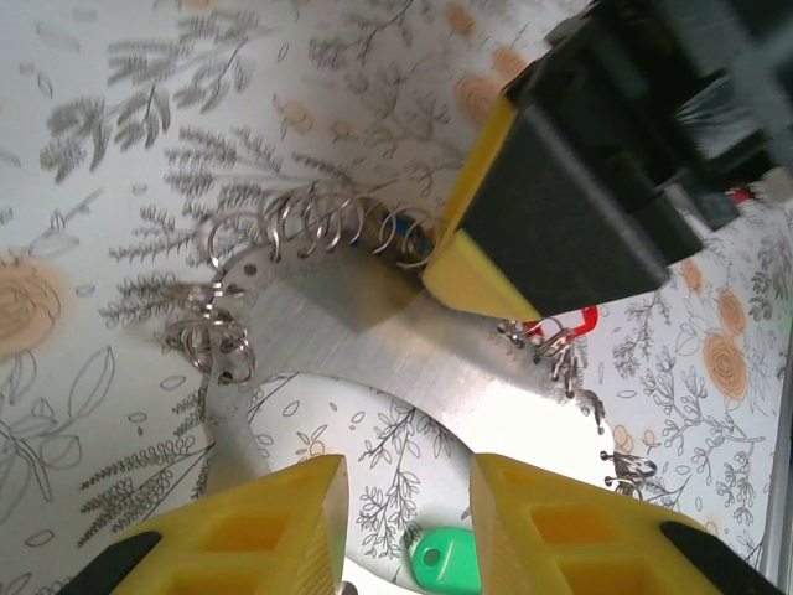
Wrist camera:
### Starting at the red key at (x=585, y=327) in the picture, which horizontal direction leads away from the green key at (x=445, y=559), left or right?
right

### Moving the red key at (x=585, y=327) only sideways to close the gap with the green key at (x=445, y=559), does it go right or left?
left

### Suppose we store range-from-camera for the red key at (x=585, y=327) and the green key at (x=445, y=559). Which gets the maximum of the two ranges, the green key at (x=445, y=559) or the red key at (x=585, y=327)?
the red key

